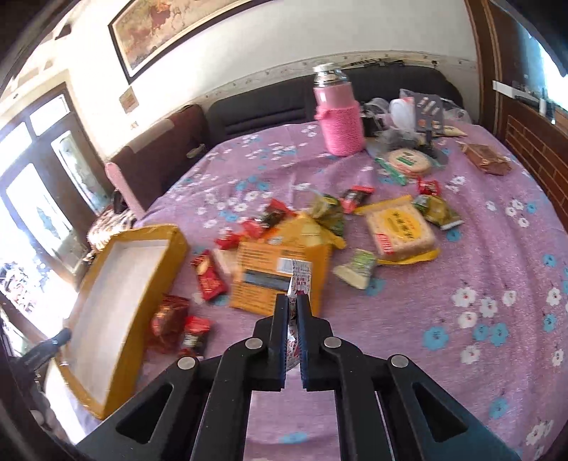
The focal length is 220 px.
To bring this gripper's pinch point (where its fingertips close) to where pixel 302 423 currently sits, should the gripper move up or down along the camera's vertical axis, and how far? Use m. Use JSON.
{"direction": "down", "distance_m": 0.111}

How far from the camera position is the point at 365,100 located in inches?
43.14

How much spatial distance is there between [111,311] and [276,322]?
35.8 centimetres

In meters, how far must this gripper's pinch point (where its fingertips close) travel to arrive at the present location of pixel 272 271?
0.080

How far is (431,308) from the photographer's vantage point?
0.170 m

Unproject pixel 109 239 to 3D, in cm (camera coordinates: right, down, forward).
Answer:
(-39.1, -1.1, 35.4)

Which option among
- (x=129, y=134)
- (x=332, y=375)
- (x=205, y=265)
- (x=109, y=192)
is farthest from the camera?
(x=109, y=192)

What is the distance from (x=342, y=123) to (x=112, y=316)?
526mm

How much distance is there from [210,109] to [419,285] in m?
1.828

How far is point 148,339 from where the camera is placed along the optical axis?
213mm

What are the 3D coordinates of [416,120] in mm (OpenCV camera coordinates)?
(229, -224, 299)

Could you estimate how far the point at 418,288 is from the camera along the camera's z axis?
18.8cm

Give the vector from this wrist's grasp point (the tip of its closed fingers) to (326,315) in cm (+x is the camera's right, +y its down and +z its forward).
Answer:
(3.4, 3.2, 7.1)

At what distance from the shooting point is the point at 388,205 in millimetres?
255

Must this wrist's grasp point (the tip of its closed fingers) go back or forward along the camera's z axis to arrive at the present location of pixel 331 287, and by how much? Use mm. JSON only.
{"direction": "forward", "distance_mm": 91}

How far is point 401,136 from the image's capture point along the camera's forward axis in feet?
1.117

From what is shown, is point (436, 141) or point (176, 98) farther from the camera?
point (176, 98)

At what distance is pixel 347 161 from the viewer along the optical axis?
1.198 feet

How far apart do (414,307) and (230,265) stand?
0.208 metres

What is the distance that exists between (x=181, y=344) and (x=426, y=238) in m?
0.299

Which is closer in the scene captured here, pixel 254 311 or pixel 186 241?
pixel 254 311

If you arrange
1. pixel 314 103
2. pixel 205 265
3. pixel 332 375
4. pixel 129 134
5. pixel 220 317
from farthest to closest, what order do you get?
pixel 129 134 > pixel 314 103 > pixel 205 265 > pixel 220 317 > pixel 332 375

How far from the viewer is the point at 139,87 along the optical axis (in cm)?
140.5

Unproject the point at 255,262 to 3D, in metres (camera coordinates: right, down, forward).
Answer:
(-0.035, 0.019, 0.216)

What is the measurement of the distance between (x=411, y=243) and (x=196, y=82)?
2.077 m

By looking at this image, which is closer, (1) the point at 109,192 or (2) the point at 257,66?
(2) the point at 257,66

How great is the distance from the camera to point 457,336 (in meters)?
0.142
